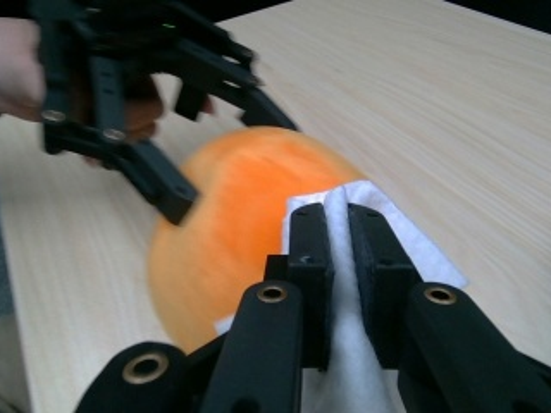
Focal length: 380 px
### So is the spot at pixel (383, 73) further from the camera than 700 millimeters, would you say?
No.

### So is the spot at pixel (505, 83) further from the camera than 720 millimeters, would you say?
No.

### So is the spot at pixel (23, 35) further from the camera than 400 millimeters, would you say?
No.

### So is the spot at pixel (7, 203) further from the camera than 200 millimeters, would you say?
Yes.

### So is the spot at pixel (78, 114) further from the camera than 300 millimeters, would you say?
No.

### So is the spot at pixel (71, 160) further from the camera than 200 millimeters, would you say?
Yes.

